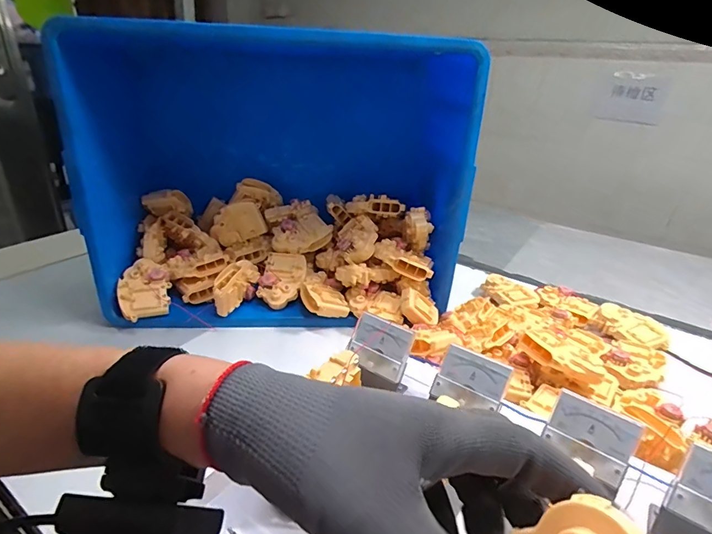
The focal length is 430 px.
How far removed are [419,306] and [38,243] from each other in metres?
0.756

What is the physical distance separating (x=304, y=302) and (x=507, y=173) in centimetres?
217.4

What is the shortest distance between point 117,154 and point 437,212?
1.584ft

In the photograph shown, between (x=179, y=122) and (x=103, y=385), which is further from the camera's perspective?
(x=179, y=122)

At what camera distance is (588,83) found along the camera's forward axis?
2.093m

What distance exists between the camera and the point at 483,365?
40.3cm

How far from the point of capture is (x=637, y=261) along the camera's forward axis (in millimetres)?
998

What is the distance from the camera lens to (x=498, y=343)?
59.8cm

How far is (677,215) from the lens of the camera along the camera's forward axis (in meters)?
2.010

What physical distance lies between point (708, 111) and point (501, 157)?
0.913m

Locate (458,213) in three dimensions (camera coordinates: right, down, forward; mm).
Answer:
(144, -75, 615)

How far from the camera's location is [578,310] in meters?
0.719

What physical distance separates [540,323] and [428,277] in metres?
0.180

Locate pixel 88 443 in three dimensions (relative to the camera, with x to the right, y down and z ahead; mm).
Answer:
(-111, 73, 172)

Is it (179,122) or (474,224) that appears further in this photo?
(474,224)

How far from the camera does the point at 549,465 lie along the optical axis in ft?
0.554

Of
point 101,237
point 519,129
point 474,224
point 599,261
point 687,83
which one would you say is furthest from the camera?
point 519,129

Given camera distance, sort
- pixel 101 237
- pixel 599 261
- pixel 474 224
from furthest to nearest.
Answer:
pixel 474 224
pixel 599 261
pixel 101 237

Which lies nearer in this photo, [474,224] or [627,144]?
[474,224]

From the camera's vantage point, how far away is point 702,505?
0.316m

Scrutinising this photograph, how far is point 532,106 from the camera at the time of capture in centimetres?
232.5

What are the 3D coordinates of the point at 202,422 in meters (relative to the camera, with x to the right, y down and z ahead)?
(-0.060, 0.061, 0.165)

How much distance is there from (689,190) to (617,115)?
454mm
